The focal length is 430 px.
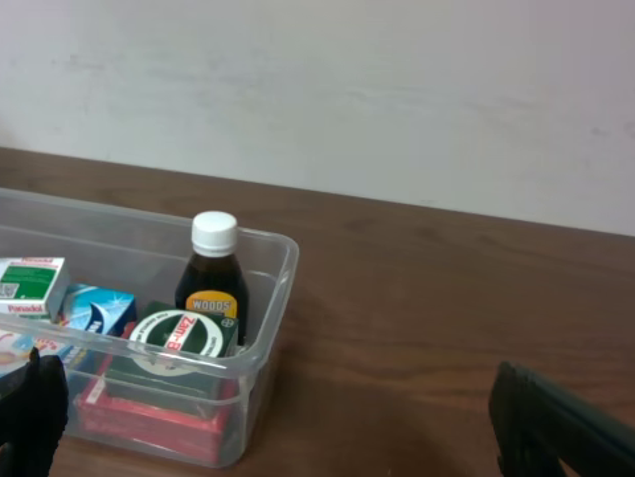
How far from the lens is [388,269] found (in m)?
0.466

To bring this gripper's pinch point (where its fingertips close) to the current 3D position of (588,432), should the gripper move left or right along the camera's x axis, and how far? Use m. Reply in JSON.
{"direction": "right", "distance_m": 0.051}

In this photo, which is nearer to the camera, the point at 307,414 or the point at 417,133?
the point at 307,414

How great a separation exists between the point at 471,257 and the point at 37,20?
64.5cm

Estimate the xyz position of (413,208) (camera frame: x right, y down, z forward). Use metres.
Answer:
(0.131, -0.041, 0.608)

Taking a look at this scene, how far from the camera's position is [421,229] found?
55.5 cm

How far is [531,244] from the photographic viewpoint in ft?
1.809

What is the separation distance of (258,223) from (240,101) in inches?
6.96

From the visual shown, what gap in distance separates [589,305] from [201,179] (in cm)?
49.5

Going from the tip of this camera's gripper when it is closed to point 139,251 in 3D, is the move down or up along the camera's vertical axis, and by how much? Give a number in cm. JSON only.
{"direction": "up", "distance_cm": 2.4}

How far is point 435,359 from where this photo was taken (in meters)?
0.357

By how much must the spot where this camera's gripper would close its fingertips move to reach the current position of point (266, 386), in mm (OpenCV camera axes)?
(-29, 73, 217)

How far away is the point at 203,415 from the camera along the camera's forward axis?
9.02 inches

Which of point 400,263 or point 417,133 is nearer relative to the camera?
point 400,263

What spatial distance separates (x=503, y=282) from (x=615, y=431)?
0.427 metres

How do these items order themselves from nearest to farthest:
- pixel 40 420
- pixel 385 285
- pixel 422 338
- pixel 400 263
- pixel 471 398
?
pixel 40 420
pixel 471 398
pixel 422 338
pixel 385 285
pixel 400 263

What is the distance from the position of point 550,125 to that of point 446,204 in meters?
0.155

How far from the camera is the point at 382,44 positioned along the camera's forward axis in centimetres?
52.5

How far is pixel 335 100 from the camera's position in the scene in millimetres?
560

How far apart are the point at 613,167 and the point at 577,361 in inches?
12.18

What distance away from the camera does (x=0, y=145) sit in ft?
2.125

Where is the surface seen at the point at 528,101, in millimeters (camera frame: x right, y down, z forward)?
(253, -166, 541)

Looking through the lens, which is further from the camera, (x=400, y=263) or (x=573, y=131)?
(x=573, y=131)

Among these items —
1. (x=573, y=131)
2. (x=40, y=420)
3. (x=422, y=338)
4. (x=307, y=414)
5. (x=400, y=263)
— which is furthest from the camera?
(x=573, y=131)

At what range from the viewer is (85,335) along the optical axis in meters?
0.208

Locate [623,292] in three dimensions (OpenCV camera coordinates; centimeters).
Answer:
(32.1, 5.7, 48.1)

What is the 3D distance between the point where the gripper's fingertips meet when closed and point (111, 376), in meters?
0.170
